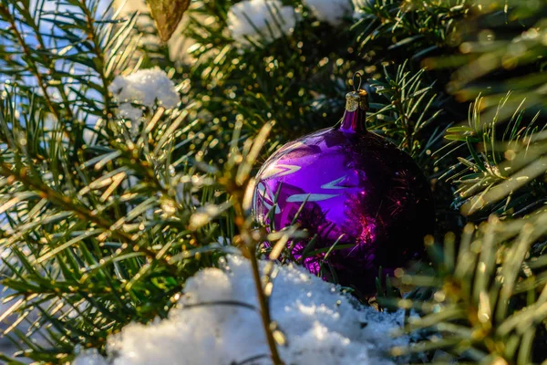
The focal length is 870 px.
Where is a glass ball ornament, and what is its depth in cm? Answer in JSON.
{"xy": [347, 200], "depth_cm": 35.0}
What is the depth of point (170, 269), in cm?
28.7
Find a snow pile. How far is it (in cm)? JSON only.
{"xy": [143, 92], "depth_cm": 41.1}
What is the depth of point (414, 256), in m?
0.36
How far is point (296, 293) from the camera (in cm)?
29.1
